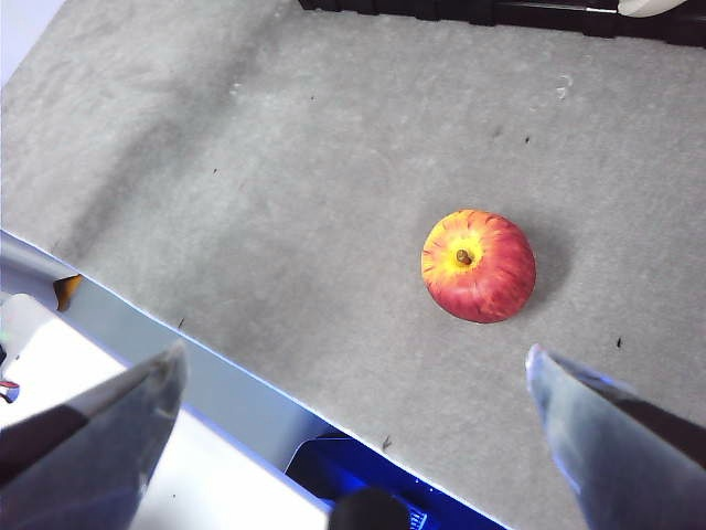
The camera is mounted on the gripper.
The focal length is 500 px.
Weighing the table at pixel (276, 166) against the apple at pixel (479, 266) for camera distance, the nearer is the apple.
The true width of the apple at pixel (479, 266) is 7 cm.
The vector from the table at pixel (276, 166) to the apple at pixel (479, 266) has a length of 25 cm.
